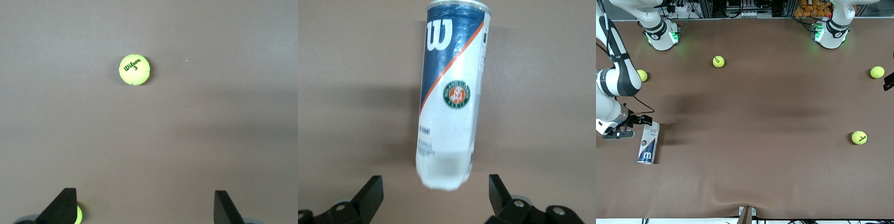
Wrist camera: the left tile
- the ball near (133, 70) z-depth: 50 centimetres
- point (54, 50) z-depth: 57 centimetres
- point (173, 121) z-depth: 58 centimetres
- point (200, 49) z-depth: 54 centimetres
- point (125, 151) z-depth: 60 centimetres
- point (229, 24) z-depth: 53 centimetres
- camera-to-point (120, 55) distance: 56 centimetres
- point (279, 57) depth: 53 centimetres
